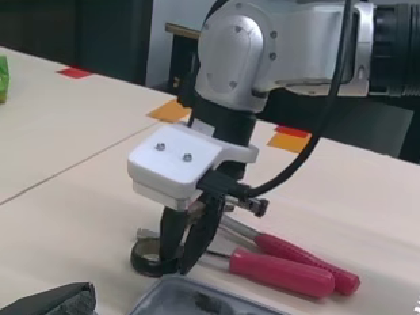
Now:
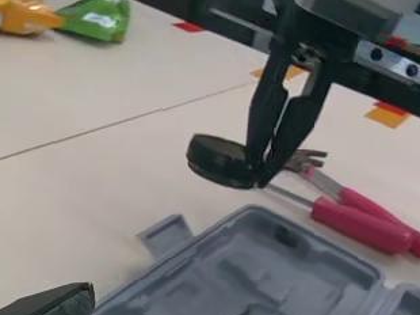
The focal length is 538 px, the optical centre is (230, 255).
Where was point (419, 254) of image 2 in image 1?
[344, 292]
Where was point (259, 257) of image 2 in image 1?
out of view
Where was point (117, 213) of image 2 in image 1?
hidden
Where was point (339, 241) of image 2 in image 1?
[262, 292]
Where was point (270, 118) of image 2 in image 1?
moved
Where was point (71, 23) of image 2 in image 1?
out of view
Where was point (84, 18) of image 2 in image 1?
out of view
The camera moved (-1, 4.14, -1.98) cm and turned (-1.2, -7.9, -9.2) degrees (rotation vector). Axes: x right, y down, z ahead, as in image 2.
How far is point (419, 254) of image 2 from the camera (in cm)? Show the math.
Match in image 1: (344, 292)
Lens distortion: small
Corrected for the turn = (344, 292) rotated by (1.2, 7.9, 9.2) degrees = (417, 306)
Disparity in y = 306 - 254 = 52 px
Pixels from centre = 306 - 255 = 51 px
Depth = (focal length * move down - pixels from centre * move ahead) / disparity = (538 * 4.14 - 51 * (-1.98)) / 52 = (2227.32 - (-100.98)) / 52 = 2328.3 / 52 = 44.8 cm
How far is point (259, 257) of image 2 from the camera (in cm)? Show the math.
Match in image 1: out of view, so can't triangulate
Depth ≈ 38.1 cm
